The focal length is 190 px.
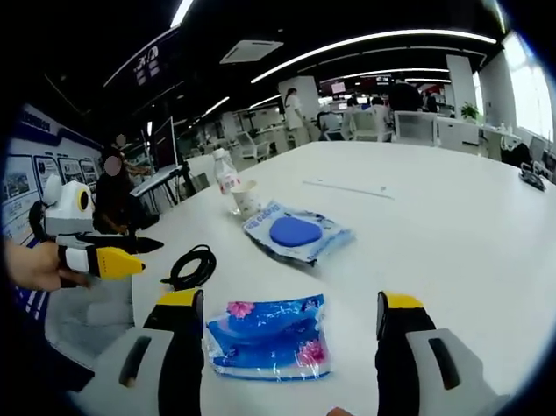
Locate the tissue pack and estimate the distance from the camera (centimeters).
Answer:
(270, 335), 16.4 centimeters

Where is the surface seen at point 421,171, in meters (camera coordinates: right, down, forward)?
(0.444, -0.119, 0.442)

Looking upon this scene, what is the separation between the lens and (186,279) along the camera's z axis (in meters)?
0.283

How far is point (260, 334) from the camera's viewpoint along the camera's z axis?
0.168 metres

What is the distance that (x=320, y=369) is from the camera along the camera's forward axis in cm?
12.4

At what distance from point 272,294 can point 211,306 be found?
0.316ft

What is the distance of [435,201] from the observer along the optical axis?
300 mm

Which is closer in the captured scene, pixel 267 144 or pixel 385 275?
pixel 385 275

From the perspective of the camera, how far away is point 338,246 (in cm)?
28.6

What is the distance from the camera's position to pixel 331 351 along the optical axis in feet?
0.471

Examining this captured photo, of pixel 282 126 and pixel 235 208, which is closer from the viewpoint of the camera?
pixel 235 208

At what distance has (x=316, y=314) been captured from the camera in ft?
0.502

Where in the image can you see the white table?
[454, 208]

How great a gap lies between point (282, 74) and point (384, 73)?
10.096 ft

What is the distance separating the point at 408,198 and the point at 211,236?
18.47 inches

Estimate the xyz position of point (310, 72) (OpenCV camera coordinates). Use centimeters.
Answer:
(94.9, -433.8, 466.4)

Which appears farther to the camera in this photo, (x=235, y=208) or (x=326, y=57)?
(x=326, y=57)

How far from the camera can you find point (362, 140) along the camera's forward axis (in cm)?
240.9

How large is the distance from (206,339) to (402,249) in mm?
311
